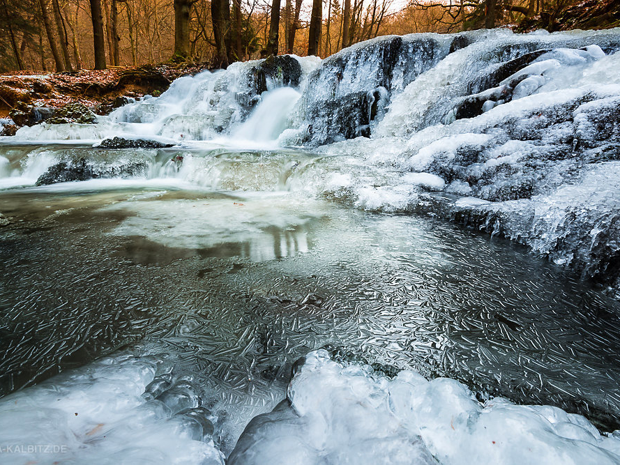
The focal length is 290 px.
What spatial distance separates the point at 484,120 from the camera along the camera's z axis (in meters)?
3.80

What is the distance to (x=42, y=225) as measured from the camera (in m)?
2.58

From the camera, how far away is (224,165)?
465 cm

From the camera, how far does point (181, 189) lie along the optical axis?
4.30 metres

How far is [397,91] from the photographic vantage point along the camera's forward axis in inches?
288

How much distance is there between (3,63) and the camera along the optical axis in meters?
15.9

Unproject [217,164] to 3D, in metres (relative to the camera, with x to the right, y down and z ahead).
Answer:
(-1.51, -1.12, 4.75)

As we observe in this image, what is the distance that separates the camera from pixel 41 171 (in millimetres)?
4824

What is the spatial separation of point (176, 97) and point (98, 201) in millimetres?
8721

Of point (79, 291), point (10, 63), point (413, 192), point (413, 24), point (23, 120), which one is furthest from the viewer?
point (413, 24)

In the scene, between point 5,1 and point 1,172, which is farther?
point 5,1

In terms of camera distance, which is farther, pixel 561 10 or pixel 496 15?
pixel 496 15

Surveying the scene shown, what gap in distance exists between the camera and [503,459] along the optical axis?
800 millimetres

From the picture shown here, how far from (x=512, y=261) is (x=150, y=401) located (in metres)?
2.35

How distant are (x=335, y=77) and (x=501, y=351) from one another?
321 inches

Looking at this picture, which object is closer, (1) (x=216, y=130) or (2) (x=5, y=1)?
(1) (x=216, y=130)

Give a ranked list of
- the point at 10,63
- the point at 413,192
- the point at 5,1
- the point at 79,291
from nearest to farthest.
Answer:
the point at 79,291 → the point at 413,192 → the point at 5,1 → the point at 10,63

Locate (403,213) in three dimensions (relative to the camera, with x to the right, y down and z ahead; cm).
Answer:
(100, -20, 312)

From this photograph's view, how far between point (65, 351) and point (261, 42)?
67.5 ft

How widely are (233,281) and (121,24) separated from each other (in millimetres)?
27677

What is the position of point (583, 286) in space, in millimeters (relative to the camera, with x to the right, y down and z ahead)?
(1690, 336, 1814)

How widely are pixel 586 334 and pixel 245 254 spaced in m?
1.95

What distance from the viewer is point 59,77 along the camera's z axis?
10048 mm
